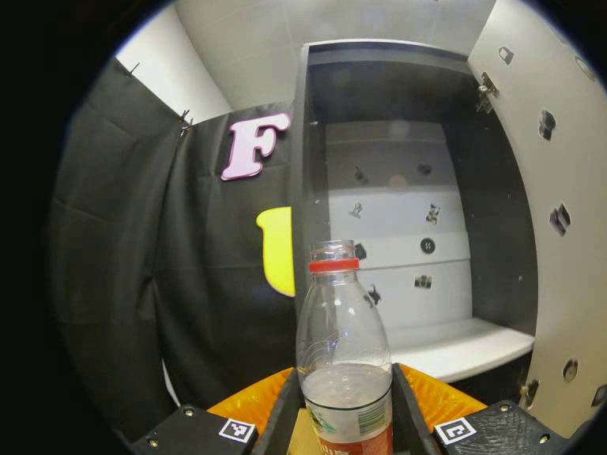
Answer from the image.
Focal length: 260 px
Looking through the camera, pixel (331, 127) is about 65.6 cm away.
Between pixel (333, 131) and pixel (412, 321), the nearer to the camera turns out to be pixel (412, 321).
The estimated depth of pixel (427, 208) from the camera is 58.1 cm.
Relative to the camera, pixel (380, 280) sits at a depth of 56.6 cm.
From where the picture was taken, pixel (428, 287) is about 54.6 cm away.
